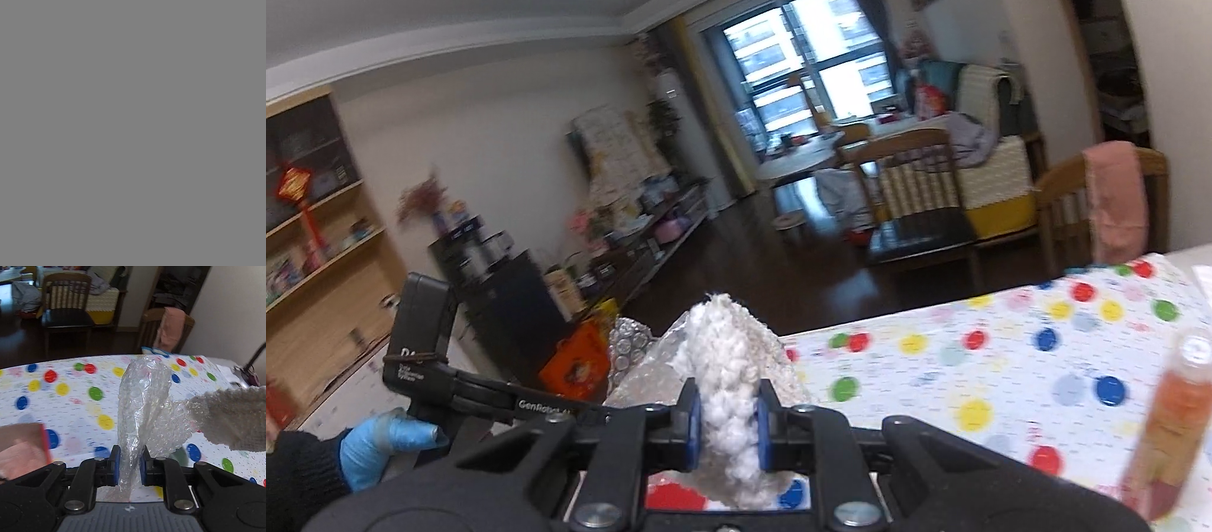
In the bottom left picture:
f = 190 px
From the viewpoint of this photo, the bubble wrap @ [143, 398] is 13.7 cm away.
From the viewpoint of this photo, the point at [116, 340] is 204.4 cm away.
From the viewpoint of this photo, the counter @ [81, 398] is 47.3 cm away.
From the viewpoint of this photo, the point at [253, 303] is 77.5 cm away.
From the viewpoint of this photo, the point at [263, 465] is 48.8 cm away.
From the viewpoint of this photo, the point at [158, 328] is 114.7 cm away.
